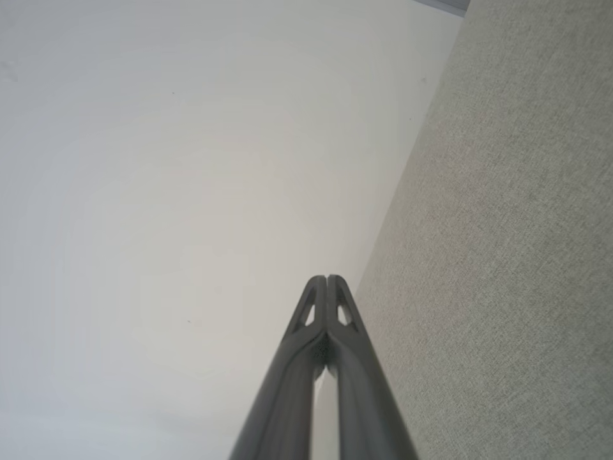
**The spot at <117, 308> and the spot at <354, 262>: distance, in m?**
0.547 m

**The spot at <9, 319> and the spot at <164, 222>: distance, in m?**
0.470 m

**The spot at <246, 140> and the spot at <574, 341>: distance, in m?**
0.547 m

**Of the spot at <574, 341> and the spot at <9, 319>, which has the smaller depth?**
The spot at <574, 341>

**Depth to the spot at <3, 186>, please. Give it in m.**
0.603 m

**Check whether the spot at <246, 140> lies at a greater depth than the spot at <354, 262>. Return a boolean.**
False

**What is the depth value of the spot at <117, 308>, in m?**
0.735 m

